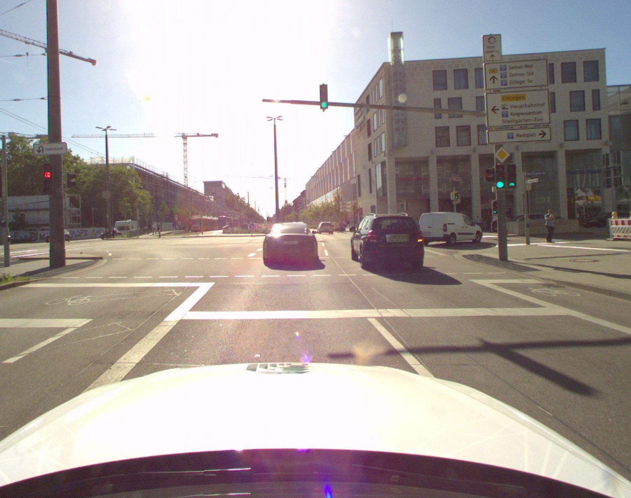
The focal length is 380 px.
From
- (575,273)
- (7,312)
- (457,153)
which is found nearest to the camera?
(7,312)

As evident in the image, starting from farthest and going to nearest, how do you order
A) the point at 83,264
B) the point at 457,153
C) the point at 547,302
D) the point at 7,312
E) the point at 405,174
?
the point at 405,174 > the point at 457,153 > the point at 83,264 > the point at 547,302 > the point at 7,312

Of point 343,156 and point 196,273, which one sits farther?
point 343,156

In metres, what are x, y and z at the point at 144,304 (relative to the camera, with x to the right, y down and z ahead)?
(-3.24, 1.03, 6.91)

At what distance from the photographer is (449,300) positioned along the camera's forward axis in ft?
24.6

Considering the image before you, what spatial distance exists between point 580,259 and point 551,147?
140 ft

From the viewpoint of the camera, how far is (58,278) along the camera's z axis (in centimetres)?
998

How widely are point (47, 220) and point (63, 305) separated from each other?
73856mm

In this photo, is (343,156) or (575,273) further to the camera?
(343,156)

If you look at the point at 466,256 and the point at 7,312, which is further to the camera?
the point at 466,256

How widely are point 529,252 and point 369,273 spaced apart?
8400 mm

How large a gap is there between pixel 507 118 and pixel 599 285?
7.06 metres

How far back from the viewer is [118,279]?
983cm

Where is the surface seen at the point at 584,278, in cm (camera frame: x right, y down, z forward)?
(601, 62, 945)

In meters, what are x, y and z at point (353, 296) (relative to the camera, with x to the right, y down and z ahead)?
(0.71, 0.92, 7.74)

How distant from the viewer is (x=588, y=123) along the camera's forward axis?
48696 mm

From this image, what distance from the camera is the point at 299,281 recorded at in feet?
30.9

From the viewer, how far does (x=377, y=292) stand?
8.15m

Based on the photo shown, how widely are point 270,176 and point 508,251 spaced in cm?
3543

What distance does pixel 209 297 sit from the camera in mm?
7750

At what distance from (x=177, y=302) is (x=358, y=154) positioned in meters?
59.2

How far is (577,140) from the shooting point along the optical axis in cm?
4873

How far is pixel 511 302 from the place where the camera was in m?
7.40
